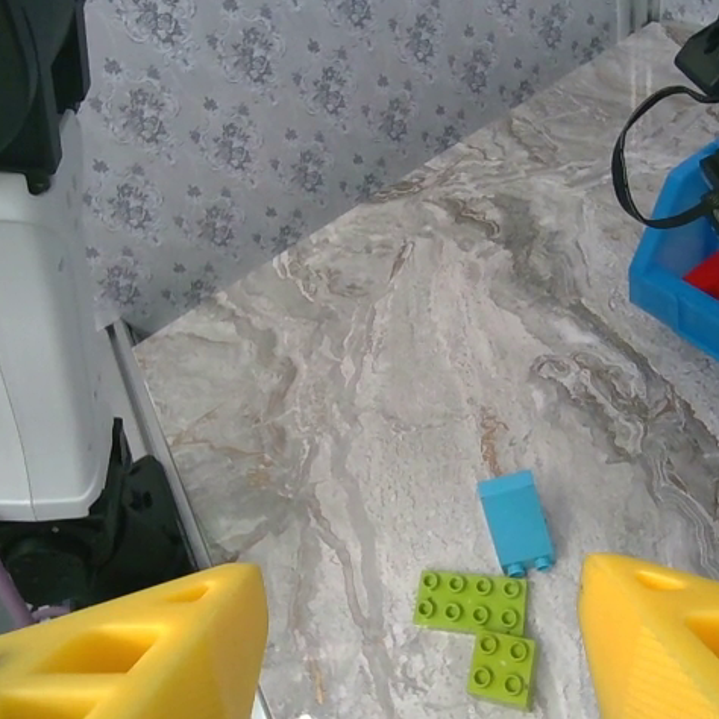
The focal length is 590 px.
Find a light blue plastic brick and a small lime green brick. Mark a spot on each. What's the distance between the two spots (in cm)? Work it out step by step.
Light blue plastic brick: pixel (508, 498), depth ≈ 33.3 cm
Small lime green brick: pixel (501, 668), depth ≈ 30.4 cm
Gap across the image ≈ 8.2 cm
Depth gap = 33.3 − 30.4 = 2.9 cm
Straight-line distance = √(gap across the image² + depth gap²) = √(8.2² + 2.9²) = 8.7 cm
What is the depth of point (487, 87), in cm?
70.7
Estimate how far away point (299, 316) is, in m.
0.549
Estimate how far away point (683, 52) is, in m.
0.229
